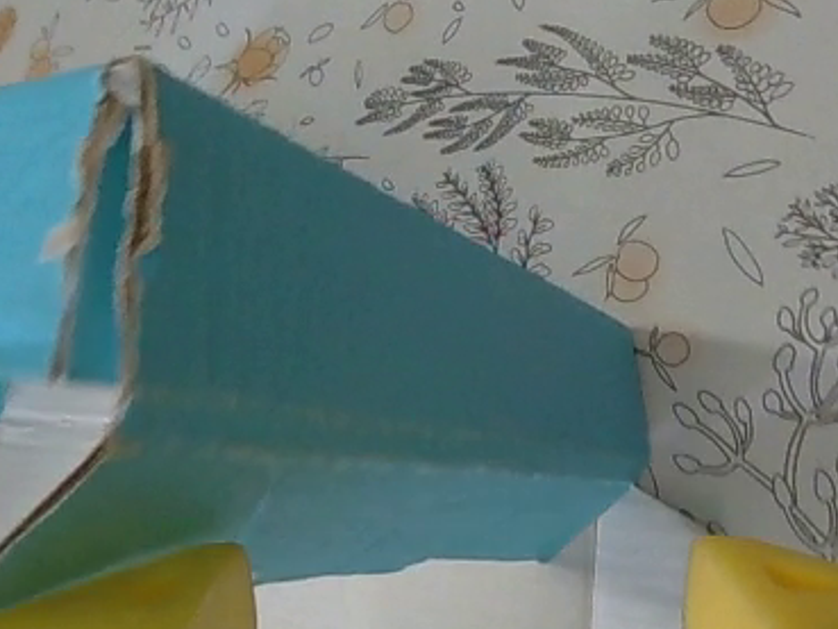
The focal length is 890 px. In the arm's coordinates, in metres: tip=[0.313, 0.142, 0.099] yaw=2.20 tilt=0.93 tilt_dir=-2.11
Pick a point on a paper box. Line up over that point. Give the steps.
Paper box: pixel (216, 341)
Spot straight below the gripper: (681, 590)
Error right in the picture ≈ -0.007 m
Error up in the picture ≈ 0.019 m
Picture right, in the arm's axes = (cos(yaw), sin(yaw)) = (cos(2.20), sin(2.20)) = (-0.589, 0.808)
Picture up, in the arm's axes = (-sin(yaw), cos(yaw)) = (-0.808, -0.589)
Move = error right × picture right + error up × picture up = -0.007 × (-0.589, 0.808) + 0.019 × (-0.808, -0.589) = (-0.011, -0.017) m
Goal = tip + move = (0.313, 0.142) + (-0.011, -0.017) = (0.302, 0.125) m
Length of the move = √((-0.011)² + (-0.017)²) = 0.02025 m
Lined up before moving (within 0.02 m)? 0.02025 ≥ 0.02, so no
